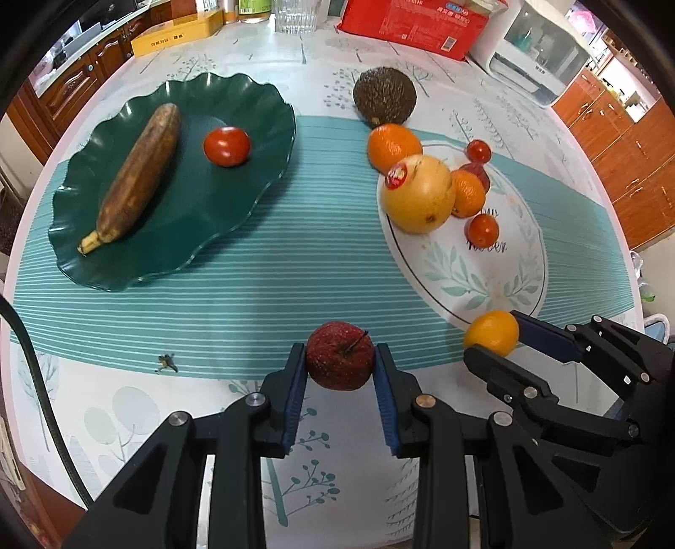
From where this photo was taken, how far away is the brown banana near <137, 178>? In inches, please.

The brown banana near <137, 178> sits about 5.0 inches away.

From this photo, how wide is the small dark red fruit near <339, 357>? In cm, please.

Roughly 2.9 centimetres.

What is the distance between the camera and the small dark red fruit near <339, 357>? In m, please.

I'd say 0.105 metres.

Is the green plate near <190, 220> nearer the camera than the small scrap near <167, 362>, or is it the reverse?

I'd say the small scrap.

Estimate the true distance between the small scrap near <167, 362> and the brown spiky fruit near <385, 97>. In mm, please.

My estimate is 262 millimetres.

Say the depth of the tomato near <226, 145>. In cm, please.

Approximately 15.6 centimetres.

